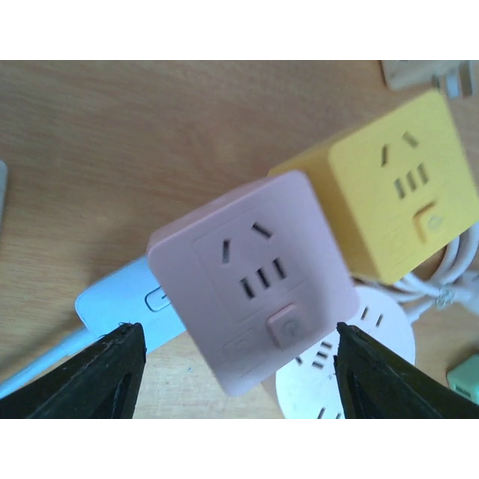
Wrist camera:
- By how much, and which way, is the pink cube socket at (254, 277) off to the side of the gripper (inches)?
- right by 0.2 inches
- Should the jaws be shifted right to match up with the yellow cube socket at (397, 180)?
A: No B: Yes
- B
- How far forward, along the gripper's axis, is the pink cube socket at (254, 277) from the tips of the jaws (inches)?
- 0.4 inches
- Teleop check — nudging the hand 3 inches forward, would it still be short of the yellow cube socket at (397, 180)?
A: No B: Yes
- A
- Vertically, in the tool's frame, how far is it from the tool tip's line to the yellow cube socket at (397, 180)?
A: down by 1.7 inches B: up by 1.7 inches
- B
